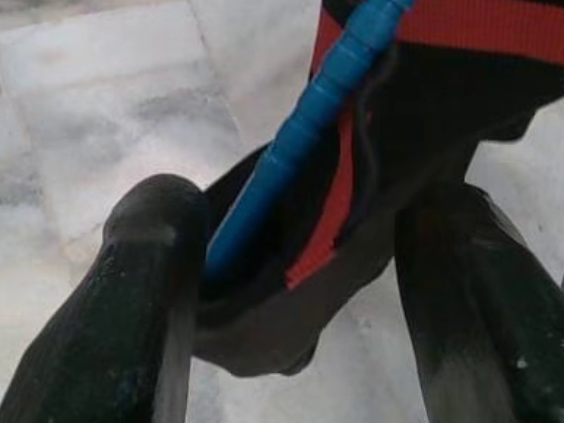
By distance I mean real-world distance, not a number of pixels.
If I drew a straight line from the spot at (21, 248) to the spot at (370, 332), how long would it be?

17.9 in

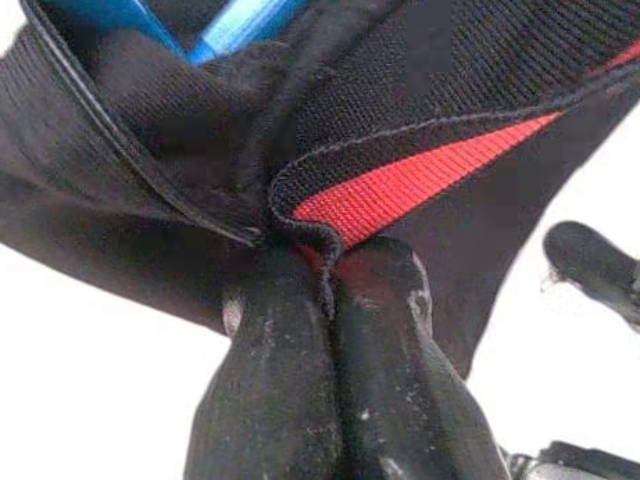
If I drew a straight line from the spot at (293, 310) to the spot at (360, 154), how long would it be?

1.0 in

